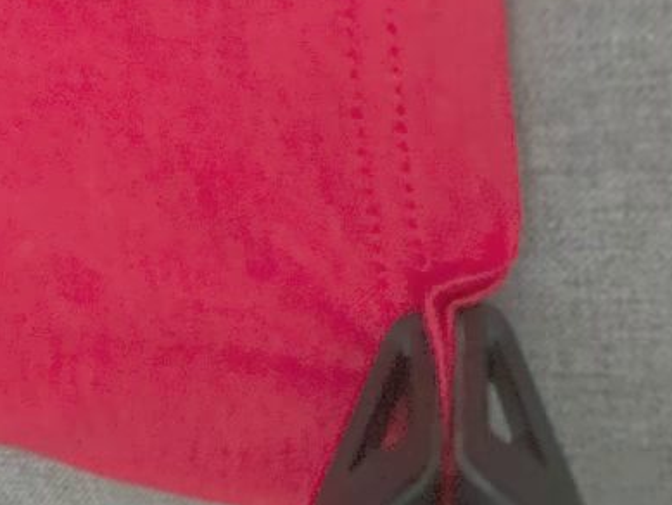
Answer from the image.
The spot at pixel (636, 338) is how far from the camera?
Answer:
about 103 mm
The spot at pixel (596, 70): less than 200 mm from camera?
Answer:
yes
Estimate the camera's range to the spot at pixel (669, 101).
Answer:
about 96 mm
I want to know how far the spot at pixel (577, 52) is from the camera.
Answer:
about 98 mm
